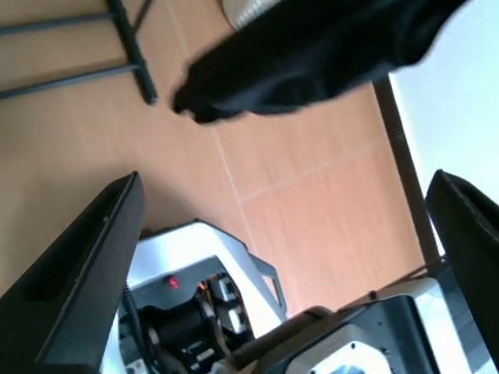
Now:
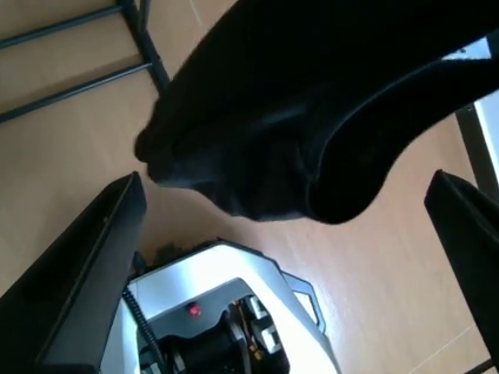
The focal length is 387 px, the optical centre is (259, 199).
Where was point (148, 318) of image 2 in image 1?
[131, 287]
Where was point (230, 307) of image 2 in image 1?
[202, 284]
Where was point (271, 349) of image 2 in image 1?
[237, 330]
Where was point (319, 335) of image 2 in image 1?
[281, 314]
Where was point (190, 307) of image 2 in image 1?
[168, 279]
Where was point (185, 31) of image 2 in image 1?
[167, 43]
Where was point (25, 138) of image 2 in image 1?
[10, 120]
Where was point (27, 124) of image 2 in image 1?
[13, 107]
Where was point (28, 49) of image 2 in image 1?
[22, 40]
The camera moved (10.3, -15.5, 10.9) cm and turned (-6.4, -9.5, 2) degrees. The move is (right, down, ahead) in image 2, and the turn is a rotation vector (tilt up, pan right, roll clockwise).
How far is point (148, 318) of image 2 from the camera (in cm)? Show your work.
In image 1: (131, 287)
Lens distortion: small
Without the rotation = (131, 287) rotated by (6.4, 9.5, -2) degrees = (203, 243)
Parallax in y = 243 − 318 = -75 px
Pixels from centre = 243 − 199 = 44 px
Depth = (focal length × move down − pixels from centre × move ahead) / parallax = (387 × (-15.5) − 44 × 10.9) / (-75) = (-5998.5 − 479.6) / (-75) = -6478.1 / (-75) = 86.4 cm
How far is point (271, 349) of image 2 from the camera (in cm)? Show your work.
In image 1: (237, 330)
Lens distortion: small
Without the rotation = (237, 330) rotated by (6.4, 9.5, -2) degrees = (305, 283)
Parallax in y = 283 − 349 = -66 px
Pixels from centre = 283 − 199 = 84 px
Depth = (focal length × move down − pixels from centre × move ahead) / parallax = (387 × (-15.5) − 84 × 10.9) / (-66) = (-5998.5 − 915.6) / (-66) = -6914.1 / (-66) = 104.8 cm
